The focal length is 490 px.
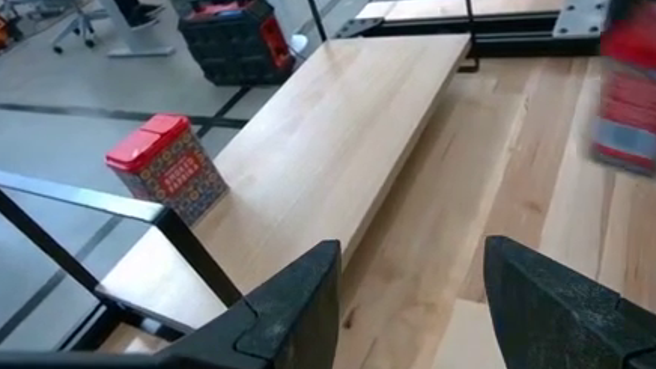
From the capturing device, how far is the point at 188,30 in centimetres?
268.9

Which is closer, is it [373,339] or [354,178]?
[373,339]

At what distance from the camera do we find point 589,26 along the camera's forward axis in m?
0.499

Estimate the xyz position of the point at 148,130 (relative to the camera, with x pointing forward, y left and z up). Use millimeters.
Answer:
(413, 148, 45)

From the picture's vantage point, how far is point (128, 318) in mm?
436

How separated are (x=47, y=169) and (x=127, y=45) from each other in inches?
57.48

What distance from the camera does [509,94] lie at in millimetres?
499

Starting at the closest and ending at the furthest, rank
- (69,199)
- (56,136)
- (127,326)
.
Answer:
(69,199) → (127,326) → (56,136)

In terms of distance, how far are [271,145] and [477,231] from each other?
21.8cm

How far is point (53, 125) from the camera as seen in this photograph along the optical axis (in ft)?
9.655

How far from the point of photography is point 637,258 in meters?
0.319

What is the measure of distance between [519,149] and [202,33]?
250.8 centimetres

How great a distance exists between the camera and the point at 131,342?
419mm

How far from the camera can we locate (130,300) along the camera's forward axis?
1.283ft

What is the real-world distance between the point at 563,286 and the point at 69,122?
3232mm

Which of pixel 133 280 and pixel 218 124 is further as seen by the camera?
pixel 218 124

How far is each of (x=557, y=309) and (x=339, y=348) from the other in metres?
0.297

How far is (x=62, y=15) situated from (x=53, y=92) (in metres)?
1.500

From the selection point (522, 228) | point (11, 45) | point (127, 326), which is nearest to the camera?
point (522, 228)

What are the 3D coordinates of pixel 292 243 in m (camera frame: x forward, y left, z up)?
(0.377, 0.026, -0.045)

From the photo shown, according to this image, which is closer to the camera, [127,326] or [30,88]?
[127,326]

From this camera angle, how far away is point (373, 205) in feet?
1.260

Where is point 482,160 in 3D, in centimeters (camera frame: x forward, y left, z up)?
(44.0, -14.3, 2.2)
